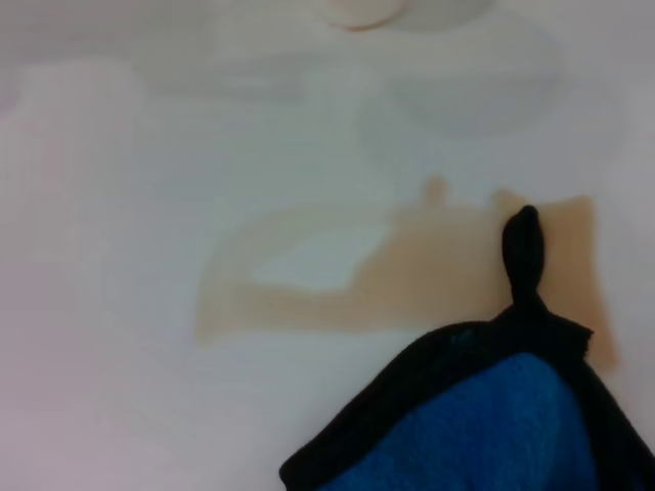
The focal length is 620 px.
What's the spatial distance between the tan stain seen at (420, 270) and pixel (76, 341)?
A) 20.2 centimetres
B) 11.0 centimetres
C) 37.1 centimetres
D) 6.0 centimetres
=> B)
Where along the depth axis is the tan stain seen at (420, 270), counting from the camera?
A) 20.1 centimetres
B) 30.9 centimetres
C) 13.1 centimetres
=> A)
How far does pixel (76, 341) lie from the point of view of this shot?
A) 19.4 centimetres
B) 9.8 centimetres
=> A)
how far is it pixel (267, 377) to pixel (336, 373)
=> 2.1 centimetres
What's the z-distance of pixel (369, 278) from the camera?
A) 20.0 centimetres
B) 11.3 centimetres
C) 6.4 centimetres
=> A)
Please tell me the depth of pixel (144, 65) as seen from the camera.
A) 12.2 centimetres
B) 6.2 centimetres
C) 23.8 centimetres
D) 3.2 centimetres
=> C)
What's the spatial distance between pixel (369, 278) and pixel (492, 107)?
A) 2.0 centimetres
B) 8.1 centimetres
C) 1.0 centimetres
D) 4.1 centimetres
=> B)
